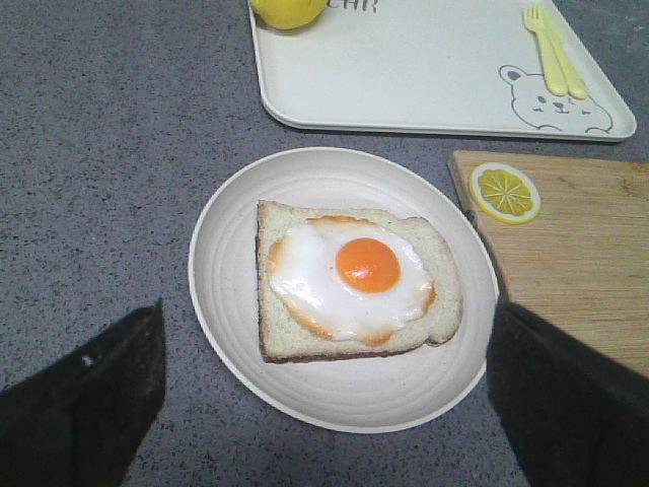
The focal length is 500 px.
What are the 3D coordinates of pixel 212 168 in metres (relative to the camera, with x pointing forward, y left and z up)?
(0.365, 0.083, 0.038)

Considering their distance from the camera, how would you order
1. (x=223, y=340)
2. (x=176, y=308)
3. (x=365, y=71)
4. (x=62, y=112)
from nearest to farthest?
(x=223, y=340) → (x=176, y=308) → (x=62, y=112) → (x=365, y=71)

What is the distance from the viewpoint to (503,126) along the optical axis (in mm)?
466

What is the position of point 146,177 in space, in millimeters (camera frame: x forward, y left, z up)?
(348, 125, 31)

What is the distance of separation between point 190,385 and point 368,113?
0.268m

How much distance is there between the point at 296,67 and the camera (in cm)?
44.9

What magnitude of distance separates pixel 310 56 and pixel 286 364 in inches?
11.50

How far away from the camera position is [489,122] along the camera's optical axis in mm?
464

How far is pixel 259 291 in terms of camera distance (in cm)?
30.0

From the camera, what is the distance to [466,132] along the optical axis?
44.0 cm

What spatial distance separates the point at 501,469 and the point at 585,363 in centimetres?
24.7

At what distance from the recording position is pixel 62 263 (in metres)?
0.299

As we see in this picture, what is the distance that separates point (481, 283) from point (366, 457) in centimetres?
13.3

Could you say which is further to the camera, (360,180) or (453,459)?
(360,180)

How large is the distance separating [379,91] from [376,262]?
7.96 inches

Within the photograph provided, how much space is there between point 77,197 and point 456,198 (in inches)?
10.93

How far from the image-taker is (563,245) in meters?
0.377

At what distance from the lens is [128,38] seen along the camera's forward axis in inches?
16.71

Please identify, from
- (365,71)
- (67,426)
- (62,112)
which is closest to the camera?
(67,426)

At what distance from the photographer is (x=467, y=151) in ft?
1.365

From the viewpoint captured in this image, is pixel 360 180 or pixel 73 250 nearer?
pixel 73 250

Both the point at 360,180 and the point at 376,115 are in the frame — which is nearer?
the point at 360,180

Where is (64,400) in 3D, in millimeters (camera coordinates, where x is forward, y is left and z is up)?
(70, 36, -25)
